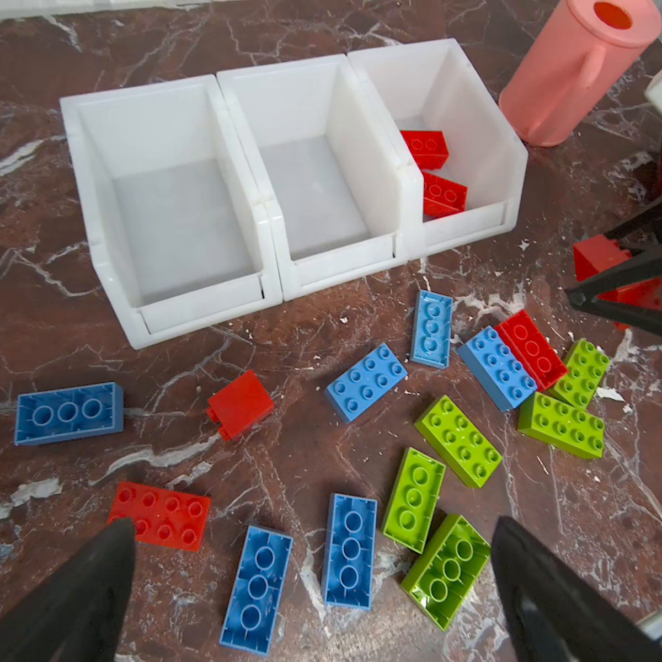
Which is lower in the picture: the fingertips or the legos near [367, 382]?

the fingertips

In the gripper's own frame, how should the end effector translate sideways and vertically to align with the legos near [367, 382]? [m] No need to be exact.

0.05 metres right, then 0.08 metres down

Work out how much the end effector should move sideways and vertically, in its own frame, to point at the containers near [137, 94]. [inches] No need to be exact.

5 inches left, then 4 inches up

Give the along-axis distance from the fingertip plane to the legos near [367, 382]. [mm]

191 millimetres

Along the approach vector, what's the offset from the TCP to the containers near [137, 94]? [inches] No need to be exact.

11 inches

